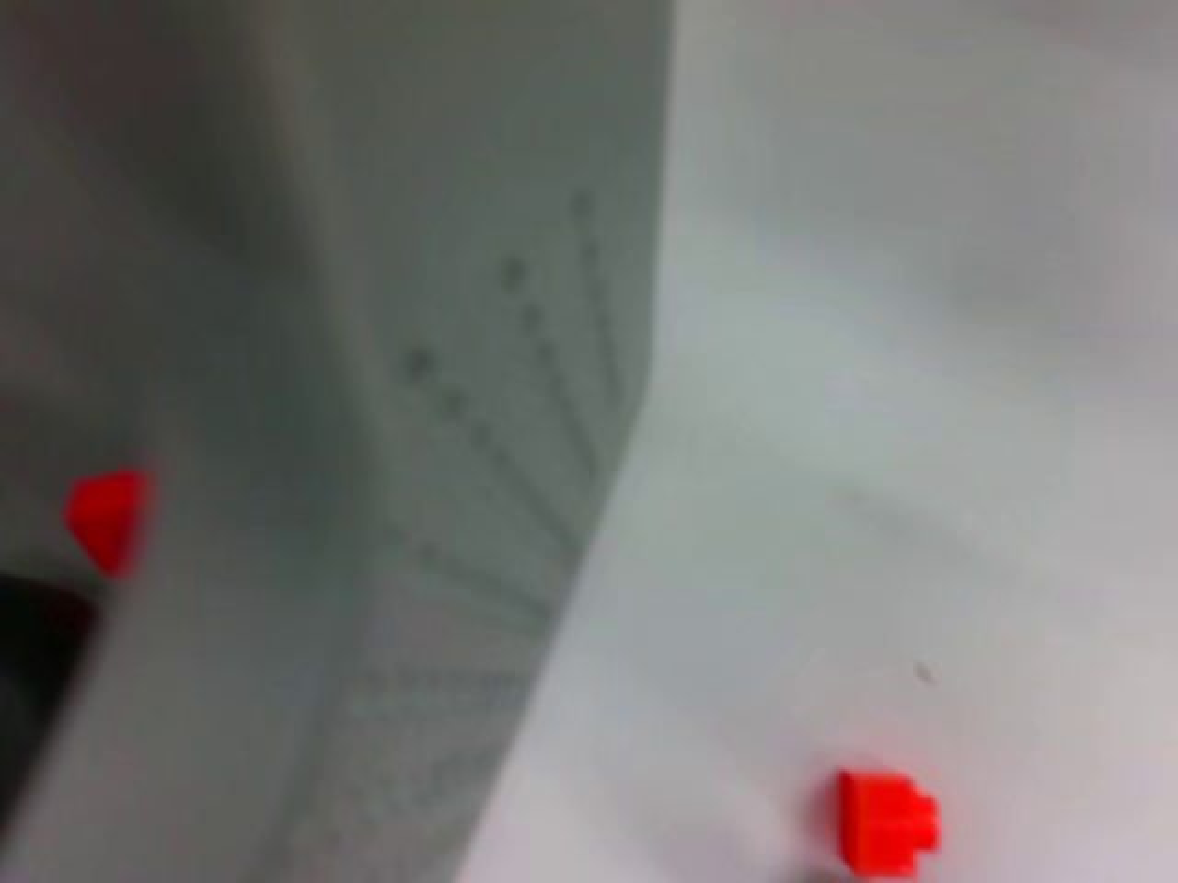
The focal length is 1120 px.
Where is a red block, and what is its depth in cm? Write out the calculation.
Pixel: (884, 821)
Opposite edges: (838, 824), (941, 824)
Size in the image = 941 - 838 = 103 px
Physical size ≈ 1.6 cm
Depth = focal length * physical size / size in the image = 1120 * 1.6 / 103 = 17.4 cm
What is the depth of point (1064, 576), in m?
0.192
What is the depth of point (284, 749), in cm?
4.4
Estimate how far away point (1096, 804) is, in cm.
18.6
